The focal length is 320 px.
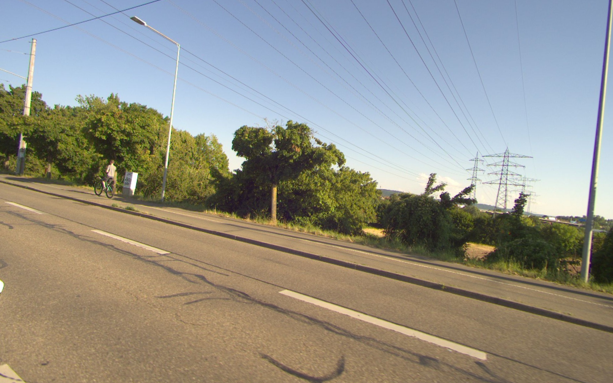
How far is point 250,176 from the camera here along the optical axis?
15.7 meters

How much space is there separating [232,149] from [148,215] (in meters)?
4.59

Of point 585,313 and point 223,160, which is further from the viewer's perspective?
point 223,160

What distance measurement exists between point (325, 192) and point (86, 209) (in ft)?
32.6

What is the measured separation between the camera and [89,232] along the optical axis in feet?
26.5

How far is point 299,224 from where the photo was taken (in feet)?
51.2

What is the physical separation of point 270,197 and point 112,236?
28.9ft

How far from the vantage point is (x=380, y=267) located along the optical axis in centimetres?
793

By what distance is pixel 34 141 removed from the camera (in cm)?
2531

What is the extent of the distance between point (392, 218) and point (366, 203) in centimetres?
432

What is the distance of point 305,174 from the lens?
55.6 ft

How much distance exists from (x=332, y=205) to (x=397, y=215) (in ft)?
9.57

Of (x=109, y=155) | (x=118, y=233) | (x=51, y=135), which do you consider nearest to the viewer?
(x=118, y=233)

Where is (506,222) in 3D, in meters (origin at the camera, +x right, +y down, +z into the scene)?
(8.13, 1.21, 13.10)

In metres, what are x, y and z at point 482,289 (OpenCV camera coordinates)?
(3.79, 2.04, 6.92)

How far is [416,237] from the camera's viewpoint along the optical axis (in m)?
13.7

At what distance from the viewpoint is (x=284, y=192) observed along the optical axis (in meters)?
15.6

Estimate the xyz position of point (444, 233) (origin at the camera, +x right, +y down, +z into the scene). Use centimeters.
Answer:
(576, 168, 1346)

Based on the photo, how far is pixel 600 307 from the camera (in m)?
6.56

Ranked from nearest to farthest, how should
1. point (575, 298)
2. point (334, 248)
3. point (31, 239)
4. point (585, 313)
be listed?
point (585, 313) → point (31, 239) → point (575, 298) → point (334, 248)

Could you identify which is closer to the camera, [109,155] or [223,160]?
[109,155]

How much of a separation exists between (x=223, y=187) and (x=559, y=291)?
47.6ft

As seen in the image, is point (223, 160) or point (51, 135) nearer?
point (51, 135)
